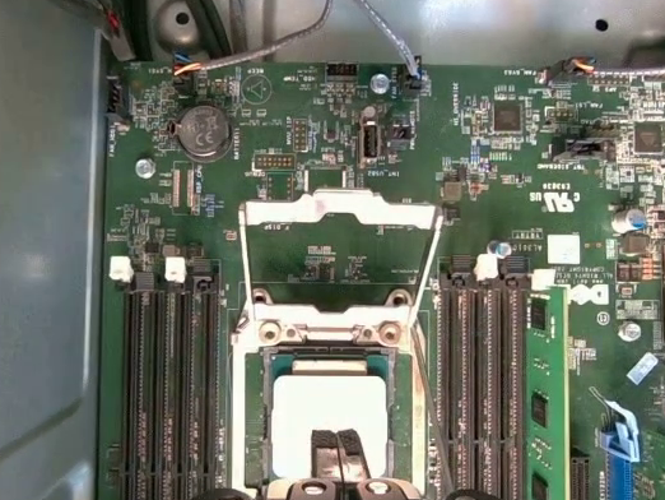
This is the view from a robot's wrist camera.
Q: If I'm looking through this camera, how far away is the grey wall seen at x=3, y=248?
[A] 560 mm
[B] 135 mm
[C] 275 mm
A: [B] 135 mm
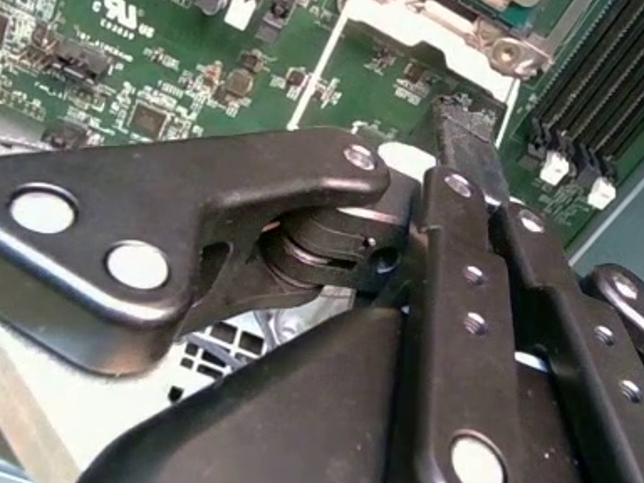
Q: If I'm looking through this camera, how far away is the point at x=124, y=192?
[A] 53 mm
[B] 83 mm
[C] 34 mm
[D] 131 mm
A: [B] 83 mm
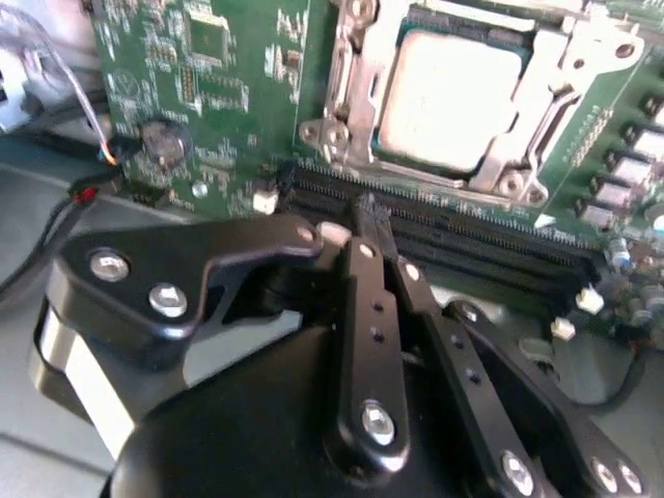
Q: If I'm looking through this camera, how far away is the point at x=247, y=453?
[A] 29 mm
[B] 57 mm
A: [B] 57 mm
